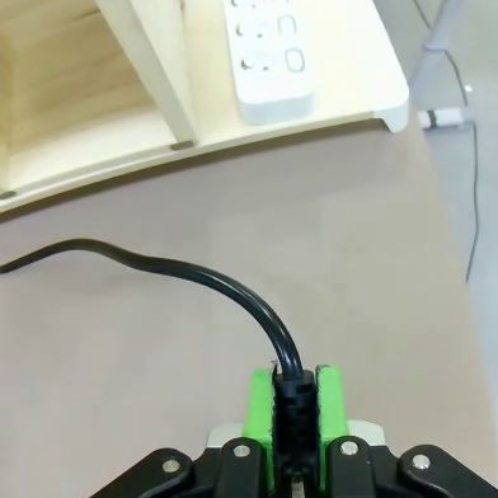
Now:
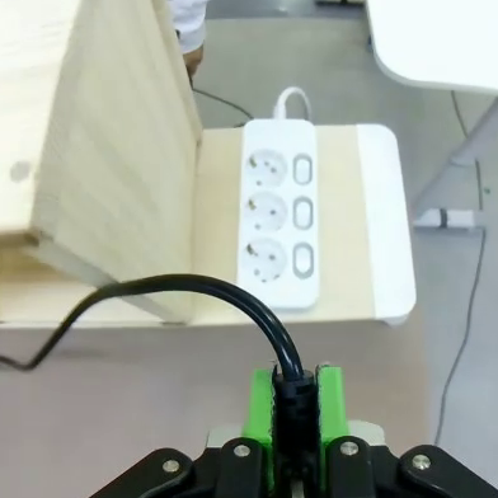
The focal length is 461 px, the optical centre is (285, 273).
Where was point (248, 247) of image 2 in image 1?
[241, 63]
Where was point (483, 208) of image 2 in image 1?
[468, 104]
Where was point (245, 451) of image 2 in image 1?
on the gripper
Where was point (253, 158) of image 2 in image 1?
[233, 0]
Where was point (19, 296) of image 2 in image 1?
[30, 161]
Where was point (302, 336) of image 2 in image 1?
[309, 154]
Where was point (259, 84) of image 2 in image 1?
hidden
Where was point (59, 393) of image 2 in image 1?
[77, 261]
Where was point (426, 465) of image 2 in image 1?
on the gripper
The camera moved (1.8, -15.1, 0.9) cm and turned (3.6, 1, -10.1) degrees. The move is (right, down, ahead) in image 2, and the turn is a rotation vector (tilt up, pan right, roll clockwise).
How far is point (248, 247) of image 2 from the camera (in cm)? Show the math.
Match in image 1: (241, 63)
Lens distortion: too large to triangulate
Depth ≈ 39.2 cm
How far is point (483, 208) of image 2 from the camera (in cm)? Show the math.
Match in image 1: (468, 104)
Lens distortion: too large to triangulate
Depth ≈ 145.0 cm
